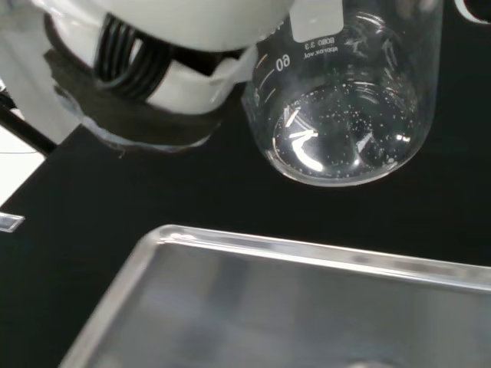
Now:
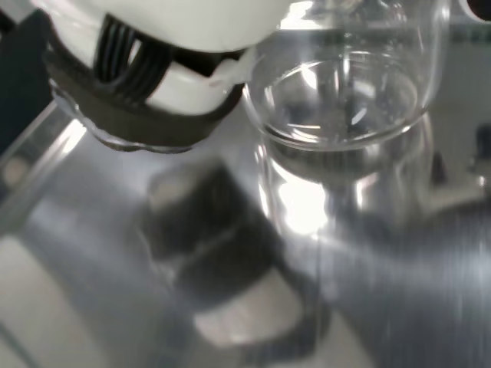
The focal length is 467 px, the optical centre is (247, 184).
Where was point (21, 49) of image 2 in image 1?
[60, 176]
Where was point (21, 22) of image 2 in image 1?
[59, 146]
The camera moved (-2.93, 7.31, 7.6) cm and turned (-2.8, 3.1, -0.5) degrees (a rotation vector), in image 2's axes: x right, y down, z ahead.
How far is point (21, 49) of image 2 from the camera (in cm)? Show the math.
In image 1: (60, 176)
Lens distortion: small
Corrected for the turn = (60, 176) rotated by (2.8, -3.1, 0.5) degrees = (30, 151)
Parallax in y = 151 - 49 = 102 px
Pixels from centre = 151 - 184 = -33 px
Depth = (focal length * move down - pixels from centre * move ahead) / parallax = (467 * 7.31 - (-33) * 7.6) / 102 = (3413.77 - (-250.8)) / 102 = 3664.57 / 102 = 35.9 cm
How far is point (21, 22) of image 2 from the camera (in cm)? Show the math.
In image 1: (59, 146)
Lens distortion: small
Corrected for the turn = (59, 146) rotated by (2.8, -3.1, 0.5) degrees = (28, 120)
Parallax in y = 120 - 22 = 98 px
Pixels from centre = 120 - 184 = -64 px
Depth = (focal length * move down - pixels from centre * move ahead) / parallax = (467 * 7.31 - (-64) * 7.6) / 98 = (3413.77 - (-486.4)) / 98 = 3900.17 / 98 = 39.8 cm
